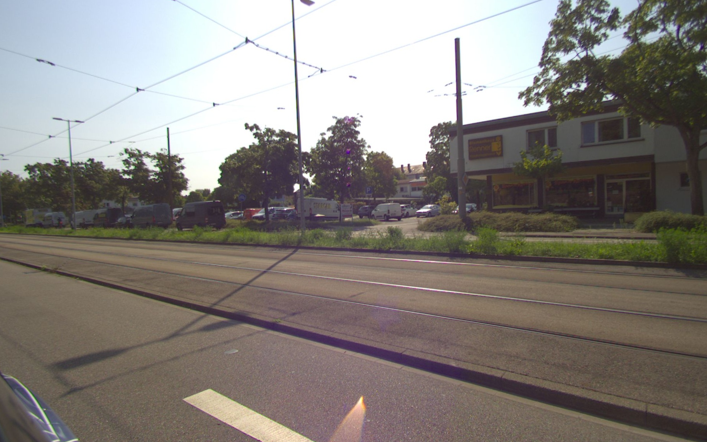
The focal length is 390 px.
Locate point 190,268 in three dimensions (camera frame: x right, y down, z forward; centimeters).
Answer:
(-452, 129, 1056)

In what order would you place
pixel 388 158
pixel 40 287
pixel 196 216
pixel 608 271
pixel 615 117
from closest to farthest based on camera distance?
1. pixel 608 271
2. pixel 40 287
3. pixel 615 117
4. pixel 196 216
5. pixel 388 158

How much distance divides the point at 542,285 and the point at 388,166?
51.3 meters

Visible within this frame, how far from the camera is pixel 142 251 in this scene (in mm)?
16452

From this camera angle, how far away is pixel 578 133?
2397cm

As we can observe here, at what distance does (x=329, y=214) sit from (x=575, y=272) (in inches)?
1291

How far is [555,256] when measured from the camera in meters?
9.28

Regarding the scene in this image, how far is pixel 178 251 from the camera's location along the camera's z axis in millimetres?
16052

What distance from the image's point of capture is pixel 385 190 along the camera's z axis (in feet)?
175

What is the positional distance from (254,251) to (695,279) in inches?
494

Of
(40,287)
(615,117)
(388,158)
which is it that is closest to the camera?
(40,287)

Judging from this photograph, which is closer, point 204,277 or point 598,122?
point 204,277

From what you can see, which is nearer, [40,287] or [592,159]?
[40,287]

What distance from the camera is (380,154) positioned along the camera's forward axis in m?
55.3

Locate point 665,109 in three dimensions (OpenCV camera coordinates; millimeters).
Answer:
(13360, -4655, 16773)

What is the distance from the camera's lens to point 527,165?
22807mm

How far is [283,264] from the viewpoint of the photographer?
34.8ft

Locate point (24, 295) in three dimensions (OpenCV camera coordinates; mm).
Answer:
(-6712, 1484, 7701)

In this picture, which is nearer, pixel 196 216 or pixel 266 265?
pixel 266 265

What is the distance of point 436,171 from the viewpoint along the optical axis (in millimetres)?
55909

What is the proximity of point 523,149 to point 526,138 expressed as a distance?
0.71 metres

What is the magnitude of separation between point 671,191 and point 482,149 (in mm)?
10901

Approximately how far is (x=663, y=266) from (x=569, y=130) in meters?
19.0
